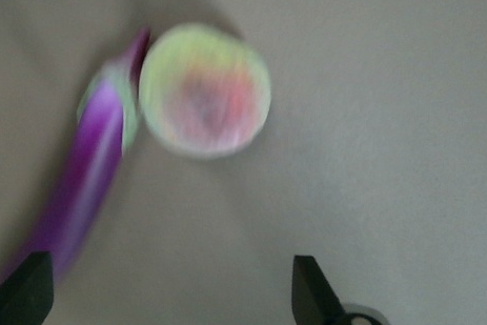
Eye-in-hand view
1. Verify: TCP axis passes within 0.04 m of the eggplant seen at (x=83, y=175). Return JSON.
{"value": false}
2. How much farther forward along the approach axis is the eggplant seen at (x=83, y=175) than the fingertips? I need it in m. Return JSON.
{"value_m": 0.10}
